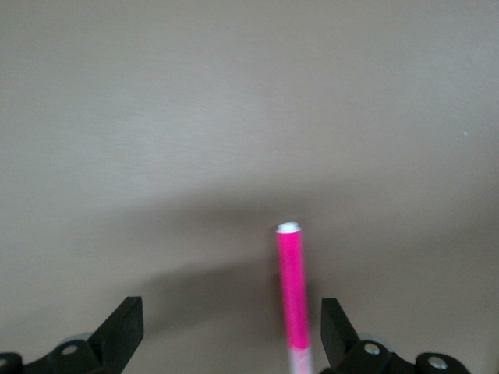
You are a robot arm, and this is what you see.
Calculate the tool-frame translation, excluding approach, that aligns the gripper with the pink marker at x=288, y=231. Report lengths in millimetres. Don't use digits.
Thirty-six millimetres to the right / twenty-nine millimetres up.

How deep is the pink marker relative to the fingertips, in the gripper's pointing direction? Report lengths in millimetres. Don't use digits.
Fifty millimetres.

